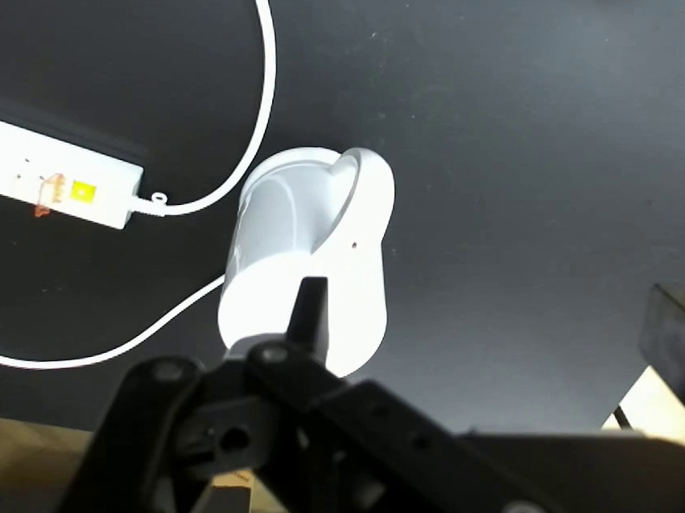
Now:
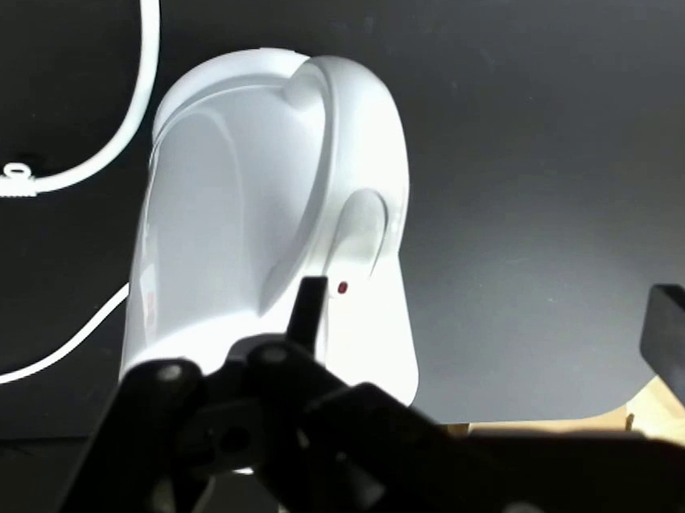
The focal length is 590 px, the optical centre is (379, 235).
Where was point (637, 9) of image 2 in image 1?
[539, 156]
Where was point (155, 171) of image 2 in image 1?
[245, 209]
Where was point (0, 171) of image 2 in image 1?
[147, 197]
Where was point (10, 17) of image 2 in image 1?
[187, 111]
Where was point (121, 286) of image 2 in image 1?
[188, 297]
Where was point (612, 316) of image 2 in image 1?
[538, 388]
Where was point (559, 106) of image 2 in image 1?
[494, 210]
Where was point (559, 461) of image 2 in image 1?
on the gripper
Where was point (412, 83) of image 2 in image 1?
[404, 181]
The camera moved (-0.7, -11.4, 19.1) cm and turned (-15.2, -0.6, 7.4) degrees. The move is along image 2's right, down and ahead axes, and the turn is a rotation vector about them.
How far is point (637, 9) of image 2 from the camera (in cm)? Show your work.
In image 1: (539, 156)
Lens distortion: small
Corrected for the turn = (539, 156) rotated by (15.2, 0.6, -7.4) degrees = (536, -36)
Shift in x = 536 − 637 = -101 px
Pixels from centre = 536 − 379 = 157 px
Depth = (focal length × move right − pixels from centre × move ahead) ÷ shift = (590 × (-0.7) − 157 × 19.1) ÷ (-101) = (-413 − 2998.7) ÷ (-101) = -3411.7 ÷ (-101) = 33.8 cm
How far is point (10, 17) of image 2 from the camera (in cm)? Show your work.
In image 1: (187, 111)
Lens distortion: small
Corrected for the turn = (187, 111) rotated by (15.2, 0.6, -7.4) degrees = (150, -36)
Shift in x = 150 − 10 = 140 px
Pixels from centre = 150 − 379 = -229 px
Depth = (focal length × move right − pixels from centre × move ahead) ÷ shift = (590 × (-0.7) − (-229) × 19.1) ÷ 140 = (-413 − (-4373.9)) ÷ 140 = 3960.9 ÷ 140 = 28.3 cm
